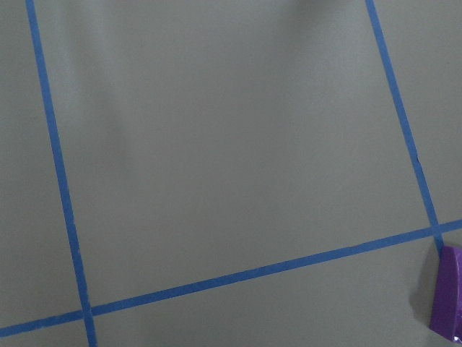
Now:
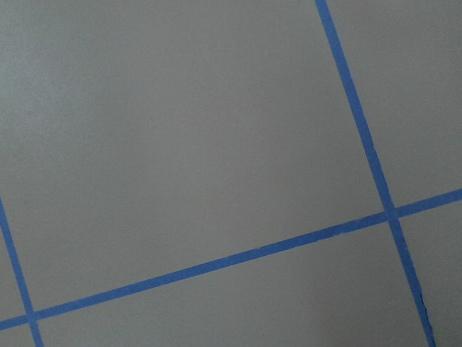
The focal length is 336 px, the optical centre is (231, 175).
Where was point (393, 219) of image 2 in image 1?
[92, 316]
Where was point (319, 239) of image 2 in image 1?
[26, 331]
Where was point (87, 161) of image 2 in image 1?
out of view
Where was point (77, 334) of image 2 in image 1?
out of view
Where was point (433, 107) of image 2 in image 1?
[135, 221]
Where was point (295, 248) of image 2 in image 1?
[4, 337]
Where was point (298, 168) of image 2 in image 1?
[15, 264]
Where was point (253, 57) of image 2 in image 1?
out of view
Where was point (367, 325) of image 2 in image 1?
out of view
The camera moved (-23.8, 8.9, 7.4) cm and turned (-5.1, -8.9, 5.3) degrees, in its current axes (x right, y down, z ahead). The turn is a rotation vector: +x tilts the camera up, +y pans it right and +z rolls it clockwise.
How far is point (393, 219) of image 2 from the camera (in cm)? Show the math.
In image 1: (92, 316)
Lens distortion: small
Corrected for the turn = (92, 316) rotated by (5.1, 8.9, -5.3) degrees = (164, 285)
Parallax in x = 164 - 393 = -229 px
Pixels from centre = 164 - 231 = -67 px
Depth = (focal length · move right - pixels from centre · move ahead) / parallax = (336 · (-23.8) - (-67) · 7.4) / (-229) = (-7996.8 - (-495.8)) / (-229) = -7501 / (-229) = 32.8 cm
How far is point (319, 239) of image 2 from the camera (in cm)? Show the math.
In image 1: (26, 331)
Lens distortion: small
Corrected for the turn = (26, 331) rotated by (5.1, 8.9, -5.3) degrees = (110, 300)
Parallax in x = 110 - 319 = -209 px
Pixels from centre = 110 - 231 = -121 px
Depth = (focal length · move right - pixels from centre · move ahead) / parallax = (336 · (-23.8) - (-121) · 7.4) / (-209) = (-7996.8 - (-895.4)) / (-209) = -7101.4 / (-209) = 34.0 cm
